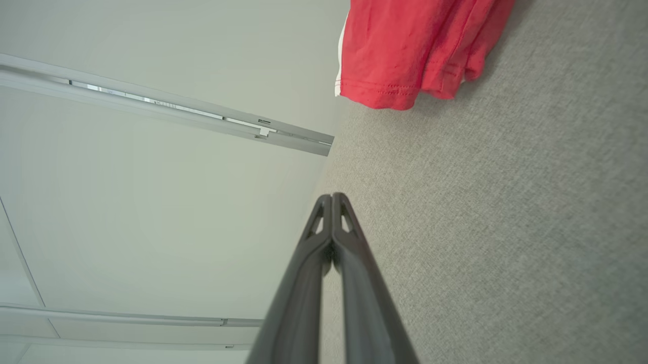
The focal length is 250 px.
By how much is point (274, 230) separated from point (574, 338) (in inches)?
36.40

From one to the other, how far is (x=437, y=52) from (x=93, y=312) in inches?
58.88

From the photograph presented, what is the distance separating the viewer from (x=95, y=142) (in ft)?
2.28

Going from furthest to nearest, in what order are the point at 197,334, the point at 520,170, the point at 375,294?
the point at 197,334
the point at 520,170
the point at 375,294

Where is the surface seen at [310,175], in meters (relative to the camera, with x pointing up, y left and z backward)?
(0.023, 0.047, -0.863)

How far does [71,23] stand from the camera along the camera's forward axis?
1.804 feet

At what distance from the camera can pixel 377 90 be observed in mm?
188

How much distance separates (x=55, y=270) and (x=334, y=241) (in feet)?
4.24

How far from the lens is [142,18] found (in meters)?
0.57

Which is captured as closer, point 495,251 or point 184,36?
point 495,251

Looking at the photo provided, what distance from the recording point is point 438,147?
189mm

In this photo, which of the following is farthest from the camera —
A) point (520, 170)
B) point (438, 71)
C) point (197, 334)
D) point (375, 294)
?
point (197, 334)

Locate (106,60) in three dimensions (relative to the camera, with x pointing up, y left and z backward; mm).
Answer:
(307, 552, -604)

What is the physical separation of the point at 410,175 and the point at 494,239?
85 mm

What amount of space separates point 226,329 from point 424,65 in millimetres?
1406

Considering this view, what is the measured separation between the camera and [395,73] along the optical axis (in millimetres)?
173

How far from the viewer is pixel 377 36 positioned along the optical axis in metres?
0.18

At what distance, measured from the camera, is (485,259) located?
0.469 ft

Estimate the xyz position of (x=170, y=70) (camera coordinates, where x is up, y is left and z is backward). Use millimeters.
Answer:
(292, 400, -639)

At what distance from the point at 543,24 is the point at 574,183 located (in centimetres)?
9.1

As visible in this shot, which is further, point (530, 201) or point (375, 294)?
point (530, 201)

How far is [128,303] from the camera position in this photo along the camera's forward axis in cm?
102.6

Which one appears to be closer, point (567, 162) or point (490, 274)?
point (567, 162)
